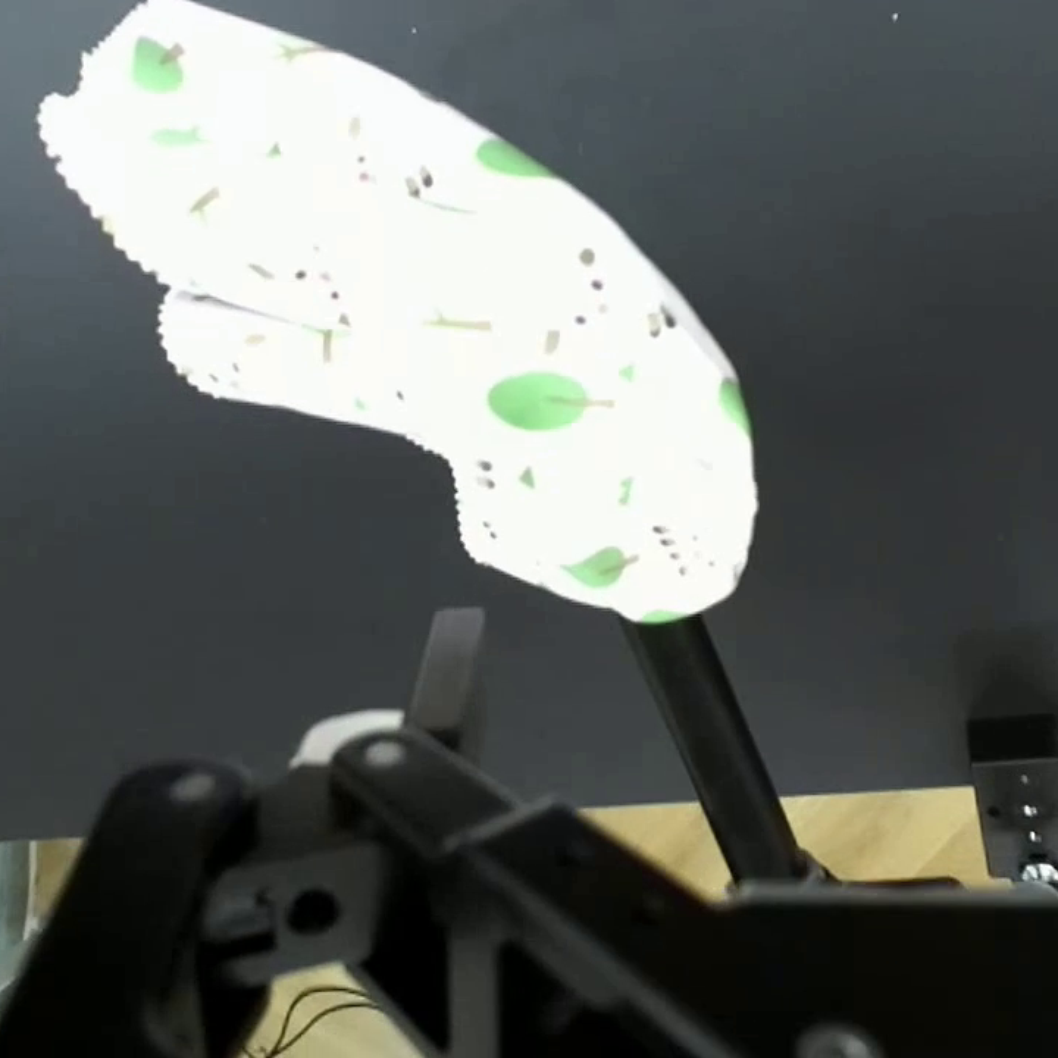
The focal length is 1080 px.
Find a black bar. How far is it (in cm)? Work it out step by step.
Position in the image: (711, 733)
Edges: (686, 770), (752, 737)
Size in the image = sqrt((752 - 686)^2 + (770 - 737)^2) = 74 px
True size: about 1.9 cm
Depth = focal length * true size / size in the image = 1080 * 1.9 / 74 = 27.7 cm
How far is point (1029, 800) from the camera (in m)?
0.474
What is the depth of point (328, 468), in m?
0.535
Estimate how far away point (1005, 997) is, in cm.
8.5
